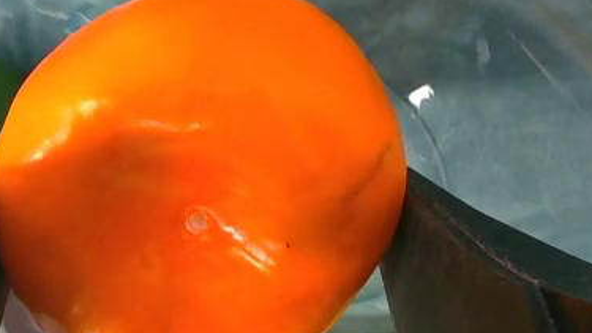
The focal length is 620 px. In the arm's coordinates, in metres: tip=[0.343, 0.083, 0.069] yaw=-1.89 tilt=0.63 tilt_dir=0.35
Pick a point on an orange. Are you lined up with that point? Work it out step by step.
Orange: at (198, 182)
Spot straight below the gripper: (196, 169)
Gap right in the image ≈ 0.019 m
Gap up in the image ≈ 0.021 m, after correcting for the viewing angle (in raw pixels, the point is below the landing spot)
Image right, in the arm's axes = (cos(yaw), sin(yaw)) = (cos(-1.89), sin(-1.89)) = (-0.314, -0.949)
Image up, in the arm's axes = (-sin(yaw), cos(yaw)) = (0.949, -0.314)
Move = gap right × image right + gap up × image up = 0.019 × (-0.314, -0.949) + 0.021 × (0.949, -0.314) = (0.014, -0.025) m
New position = tip + move = (0.343, 0.083) + (0.014, -0.025) = (0.357, 0.058) m
Distance to move = √(0.014² + (-0.025)²) = 0.029 m
Lined up (within 0.02 m)? 0.029 ≥ 0.02, so no
